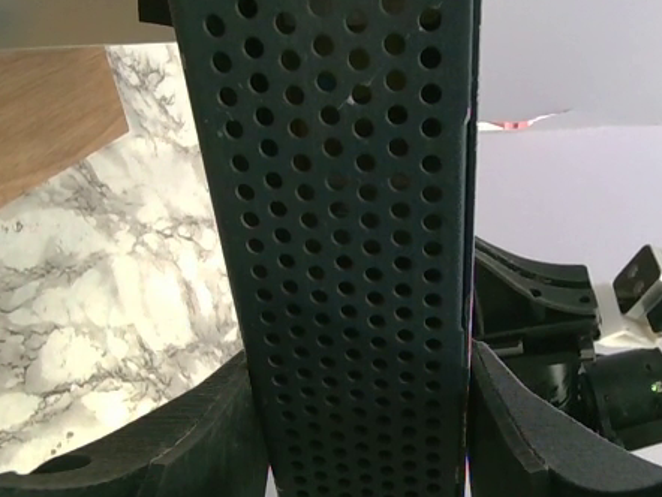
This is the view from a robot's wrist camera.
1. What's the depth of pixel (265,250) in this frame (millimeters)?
Close to 104 millimeters.
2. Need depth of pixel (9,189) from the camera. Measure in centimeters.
41.2 centimeters from the camera.
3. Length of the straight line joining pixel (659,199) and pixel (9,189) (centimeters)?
Approximately 78.6 centimeters.
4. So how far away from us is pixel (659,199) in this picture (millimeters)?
It's about 800 millimeters away.
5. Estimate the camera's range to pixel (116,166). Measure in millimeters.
Roughly 546 millimeters from the viewpoint.
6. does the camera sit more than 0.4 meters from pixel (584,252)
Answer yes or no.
yes
